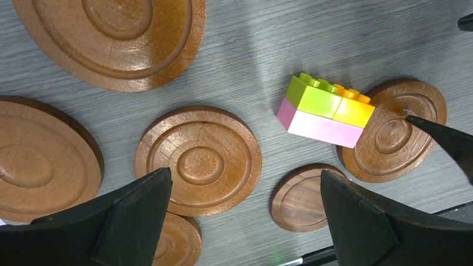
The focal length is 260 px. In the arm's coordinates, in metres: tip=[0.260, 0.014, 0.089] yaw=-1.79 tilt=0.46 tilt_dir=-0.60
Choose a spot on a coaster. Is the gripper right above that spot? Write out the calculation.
Coaster: at (198, 141)
Where the gripper would land: (231, 129)
Offset right in the image ≈ -0.028 m
Offset up in the image ≈ -0.010 m
Image right, in the arm's axes = (cos(yaw), sin(yaw)) = (cos(-1.79), sin(-1.79)) = (-0.217, -0.976)
Image up, in the arm's axes = (-sin(yaw), cos(yaw)) = (0.976, -0.217)
Move = offset right × image right + offset up × image up = -0.028 × (-0.217, -0.976) + (-0.010) × (0.976, -0.217) = (-0.004, 0.029) m
New position = tip + move = (0.260, 0.014) + (-0.004, 0.029) = (0.256, 0.043) m
Distance to move = √((-0.004)² + 0.029²) = 0.029 m
Lined up (within 0.02 m)? 0.029 ≥ 0.02, so no
